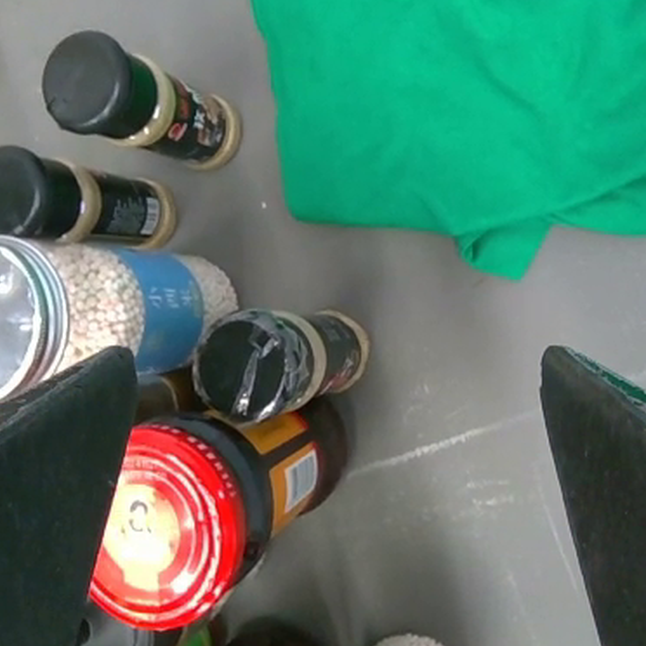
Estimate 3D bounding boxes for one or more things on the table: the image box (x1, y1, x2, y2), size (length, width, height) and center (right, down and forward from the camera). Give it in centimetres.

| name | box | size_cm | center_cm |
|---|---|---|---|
| spice jar with black lid | [193, 309, 370, 425] | [4.2, 3.9, 10.8] | [-0.9, 1.3, 29.7] |
| spice jar with black lid | [42, 31, 241, 170] | [3.9, 3.8, 10.6] | [-7.6, -9.7, 31.4] |

